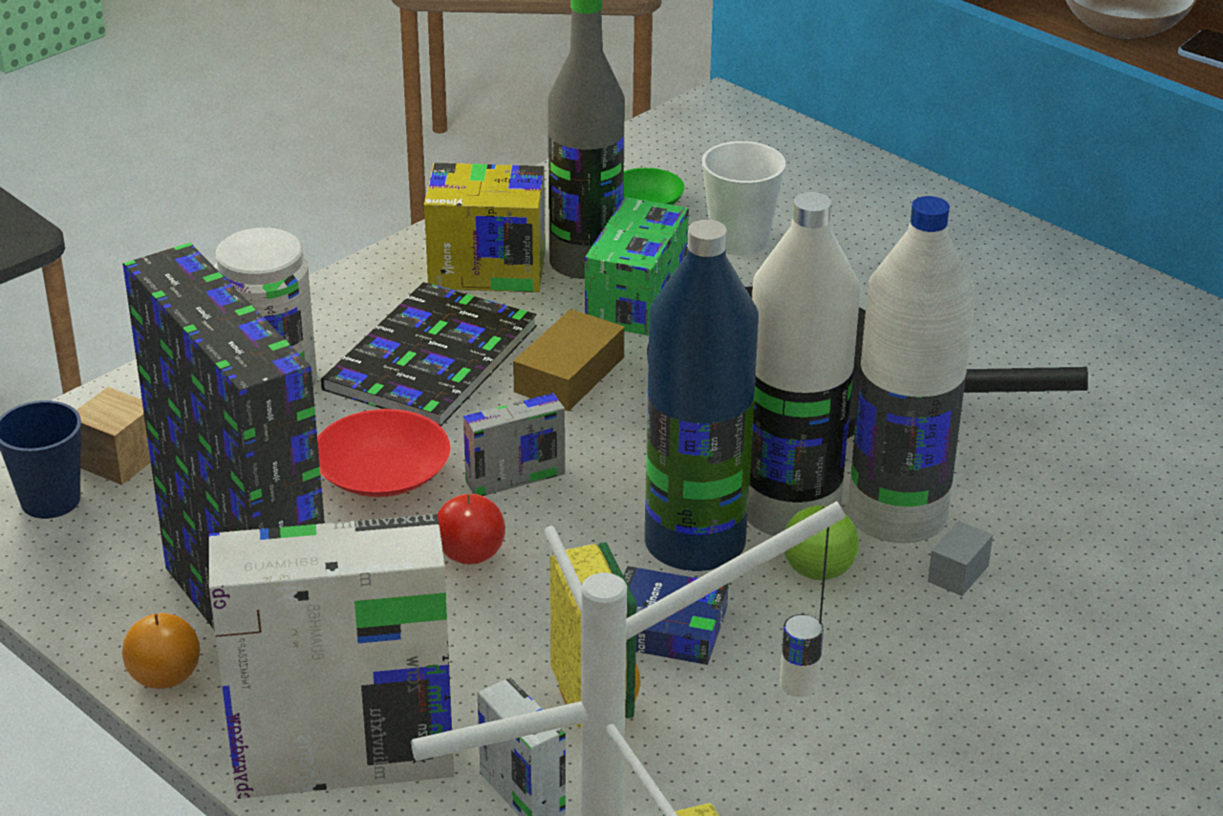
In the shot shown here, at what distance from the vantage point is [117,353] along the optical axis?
3.523m

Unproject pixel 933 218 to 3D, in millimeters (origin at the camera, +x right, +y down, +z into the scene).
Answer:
(255, -150, 1748)

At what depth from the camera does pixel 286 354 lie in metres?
1.591

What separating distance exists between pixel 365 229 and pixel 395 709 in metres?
2.295

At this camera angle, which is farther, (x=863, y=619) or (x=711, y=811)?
(x=863, y=619)

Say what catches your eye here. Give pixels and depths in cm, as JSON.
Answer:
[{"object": "bottle", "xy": [802, 369], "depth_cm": 180.4}]

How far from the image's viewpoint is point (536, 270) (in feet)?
7.245

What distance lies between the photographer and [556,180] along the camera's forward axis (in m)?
2.194

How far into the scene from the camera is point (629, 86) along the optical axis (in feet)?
14.052

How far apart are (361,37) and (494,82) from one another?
0.335m

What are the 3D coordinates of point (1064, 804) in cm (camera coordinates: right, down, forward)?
(34.0, 29.7, 165.4)

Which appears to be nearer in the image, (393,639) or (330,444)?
(393,639)

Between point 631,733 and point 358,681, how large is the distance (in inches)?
9.21

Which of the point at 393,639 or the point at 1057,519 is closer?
the point at 393,639

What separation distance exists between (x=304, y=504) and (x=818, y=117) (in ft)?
3.522

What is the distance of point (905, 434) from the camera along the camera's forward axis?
6.027ft

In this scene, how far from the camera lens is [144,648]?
171.4 cm

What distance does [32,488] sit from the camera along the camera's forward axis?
74.65 inches
